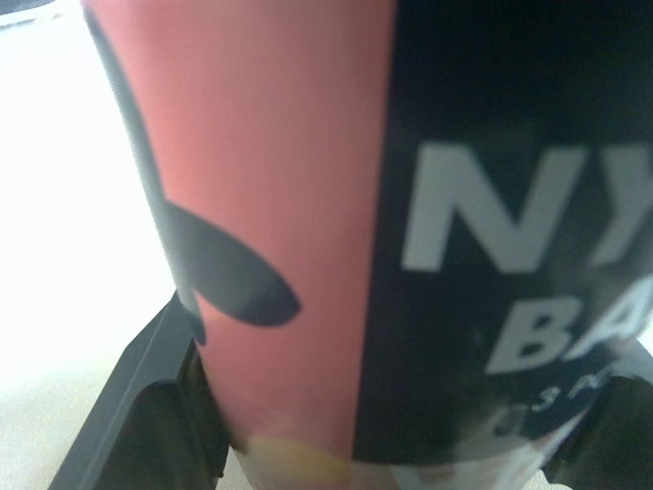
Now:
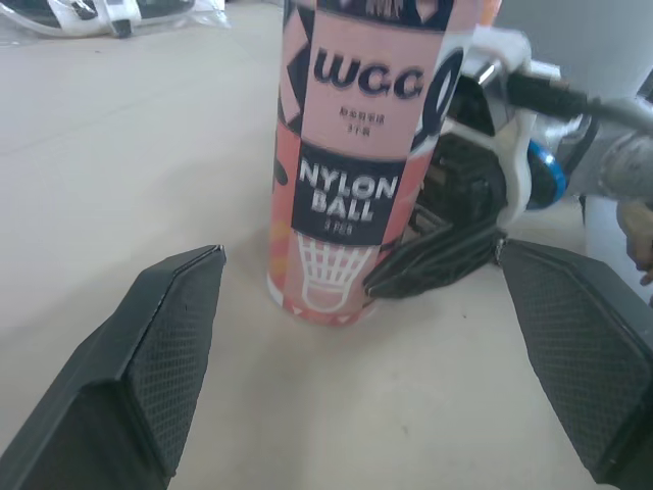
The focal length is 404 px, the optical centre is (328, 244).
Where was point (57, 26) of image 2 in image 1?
out of view
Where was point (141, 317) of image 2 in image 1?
on the gripper
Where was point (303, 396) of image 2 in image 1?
out of view
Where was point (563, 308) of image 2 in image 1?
on the gripper
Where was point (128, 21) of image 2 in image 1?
out of view
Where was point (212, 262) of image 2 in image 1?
on the gripper
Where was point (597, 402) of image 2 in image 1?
on the gripper
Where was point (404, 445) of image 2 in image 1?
out of view
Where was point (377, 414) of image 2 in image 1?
out of view
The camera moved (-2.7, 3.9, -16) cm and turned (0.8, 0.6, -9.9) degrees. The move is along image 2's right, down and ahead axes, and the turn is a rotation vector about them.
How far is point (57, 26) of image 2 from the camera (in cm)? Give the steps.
In image 1: out of view, so can't triangulate
Depth by eye ≈ 44.2 cm
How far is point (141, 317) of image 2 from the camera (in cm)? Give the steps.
In image 1: it moves with the camera, so can't triangulate
Depth by eye ≈ 6.3 cm
